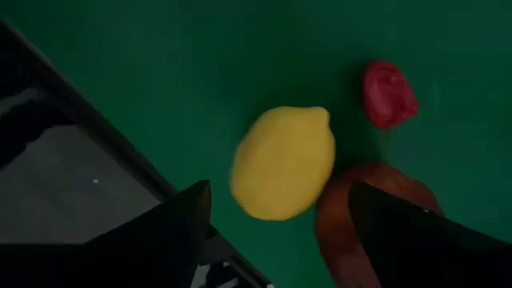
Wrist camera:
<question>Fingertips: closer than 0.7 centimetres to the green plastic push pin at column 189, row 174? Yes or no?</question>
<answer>I can't find the green plastic push pin in this picture.</answer>
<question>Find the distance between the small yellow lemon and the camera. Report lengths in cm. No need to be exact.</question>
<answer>Depth: 13 centimetres.</answer>
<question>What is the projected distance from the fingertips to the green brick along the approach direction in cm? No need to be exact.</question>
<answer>I can't answer that: there isn't a green brick in the photo.</answer>
